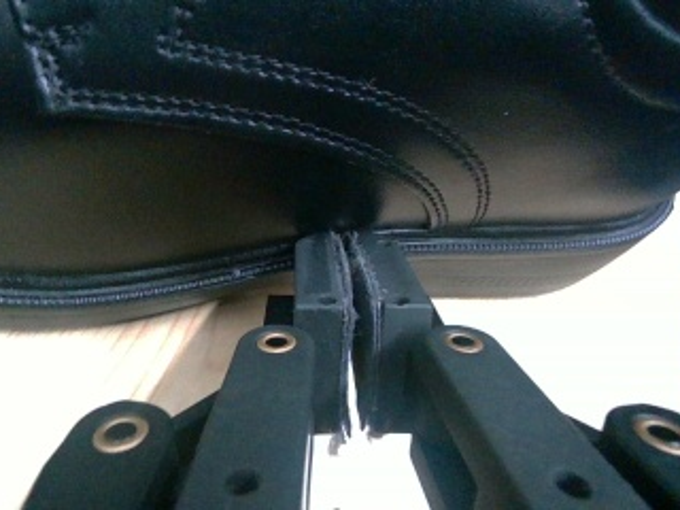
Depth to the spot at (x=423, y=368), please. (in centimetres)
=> It's about 7.1 centimetres away.
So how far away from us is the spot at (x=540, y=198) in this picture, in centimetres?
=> Its depth is about 10.2 centimetres.
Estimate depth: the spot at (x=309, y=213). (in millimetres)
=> Roughly 96 millimetres from the viewpoint.
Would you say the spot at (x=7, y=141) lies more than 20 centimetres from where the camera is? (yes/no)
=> no
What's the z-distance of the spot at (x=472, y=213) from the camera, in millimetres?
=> Looks like 103 millimetres.
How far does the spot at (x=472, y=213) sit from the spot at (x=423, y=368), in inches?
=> Straight line: 1.7 inches.
